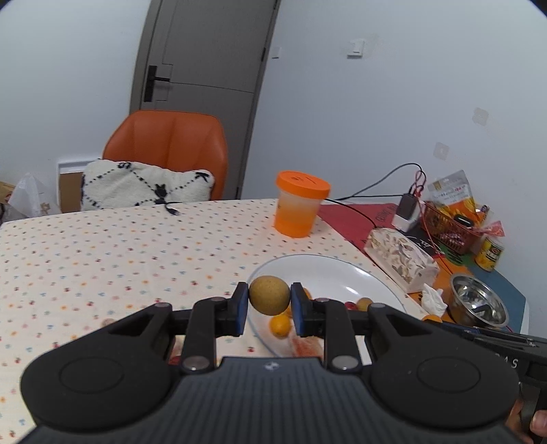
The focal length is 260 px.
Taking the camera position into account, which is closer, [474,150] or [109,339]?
[109,339]

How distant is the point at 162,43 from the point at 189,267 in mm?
1531

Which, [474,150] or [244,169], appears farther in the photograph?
[244,169]

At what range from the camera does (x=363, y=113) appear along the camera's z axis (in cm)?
98.3

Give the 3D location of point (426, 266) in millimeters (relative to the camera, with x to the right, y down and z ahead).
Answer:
(262, 65, 372)

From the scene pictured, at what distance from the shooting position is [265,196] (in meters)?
1.719

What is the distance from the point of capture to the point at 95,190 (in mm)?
677

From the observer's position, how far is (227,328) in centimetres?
9.9

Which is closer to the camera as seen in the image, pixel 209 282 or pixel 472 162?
pixel 209 282

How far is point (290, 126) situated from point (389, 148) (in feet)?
2.254

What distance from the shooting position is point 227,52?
1.384m

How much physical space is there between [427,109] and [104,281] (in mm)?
1038

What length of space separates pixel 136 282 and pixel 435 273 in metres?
0.487

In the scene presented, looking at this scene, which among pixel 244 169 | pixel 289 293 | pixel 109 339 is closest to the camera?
pixel 109 339

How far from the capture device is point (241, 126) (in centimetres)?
173.5

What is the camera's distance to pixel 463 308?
0.993 feet

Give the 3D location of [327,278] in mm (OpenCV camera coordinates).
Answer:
(80, 72, 354)

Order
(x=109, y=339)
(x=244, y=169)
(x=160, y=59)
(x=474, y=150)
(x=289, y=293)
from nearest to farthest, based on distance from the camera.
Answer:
(x=109, y=339)
(x=289, y=293)
(x=474, y=150)
(x=160, y=59)
(x=244, y=169)

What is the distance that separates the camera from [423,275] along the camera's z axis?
0.374 meters

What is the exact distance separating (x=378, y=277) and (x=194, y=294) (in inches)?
11.68

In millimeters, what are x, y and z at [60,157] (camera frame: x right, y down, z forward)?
(-1326, -448, 1143)

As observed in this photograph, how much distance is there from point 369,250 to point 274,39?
1689mm

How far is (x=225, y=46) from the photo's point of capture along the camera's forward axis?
53.42 inches
